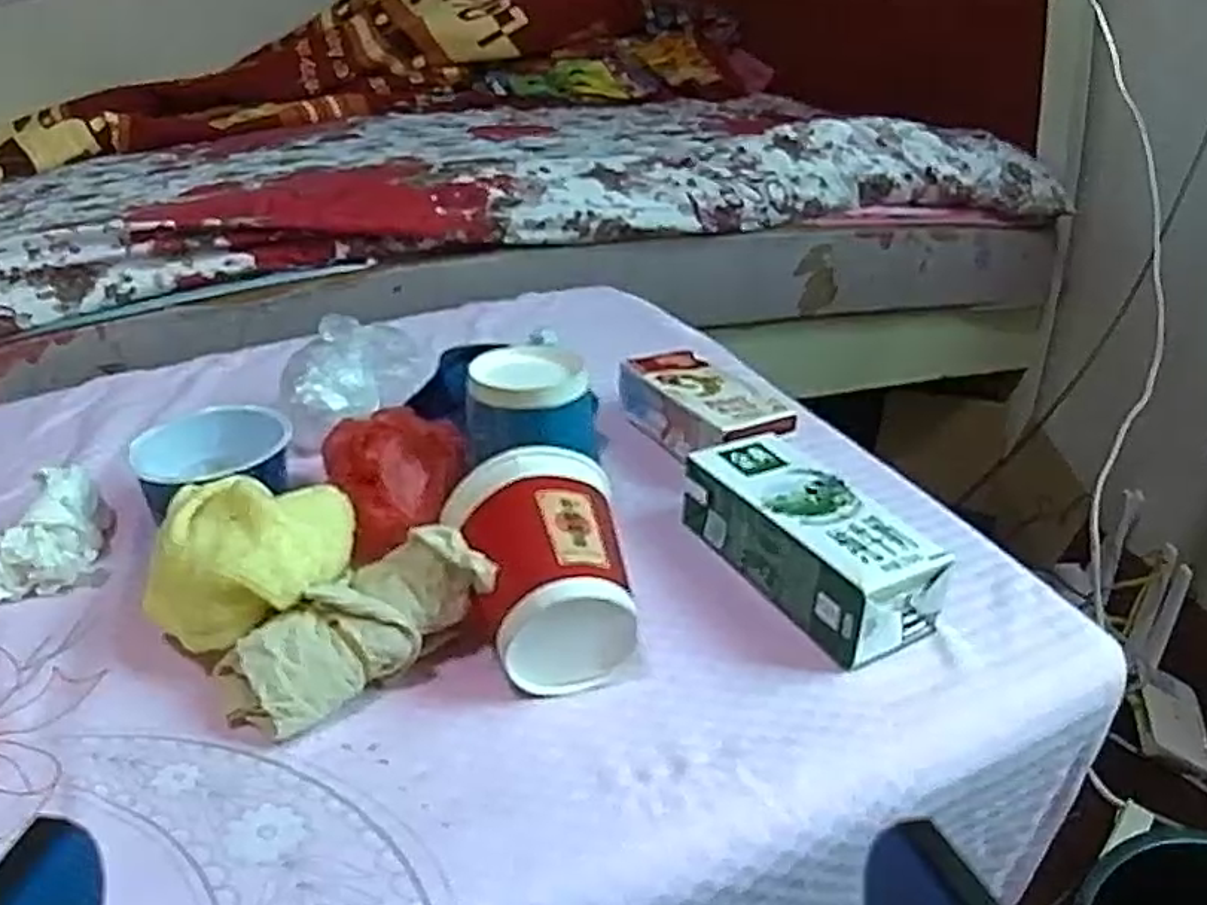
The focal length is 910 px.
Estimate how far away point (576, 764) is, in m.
0.314
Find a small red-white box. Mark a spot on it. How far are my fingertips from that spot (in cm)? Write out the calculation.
Where the fingertips would meet: at (473, 807), depth ≈ 13.1 cm
Small red-white box: at (704, 404), depth ≈ 47.1 cm
Ahead = object depth - fingertip depth = 47.1 - 13.1 = 34.0 cm
Right of the fingertips ≈ 12.3 cm
Down from the fingertips ≈ -12.4 cm
Total distance = √(ahead² + right² + down²) = √(34.0² + 12.3² + (-12.4)²) = 38.2 cm
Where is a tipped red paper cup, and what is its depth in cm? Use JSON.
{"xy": [555, 560], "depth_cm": 32.8}
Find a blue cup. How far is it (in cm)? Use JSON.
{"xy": [529, 404], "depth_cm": 38.2}
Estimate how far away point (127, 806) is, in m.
0.307
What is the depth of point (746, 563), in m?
0.392
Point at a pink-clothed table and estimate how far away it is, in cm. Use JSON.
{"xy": [578, 895], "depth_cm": 27.5}
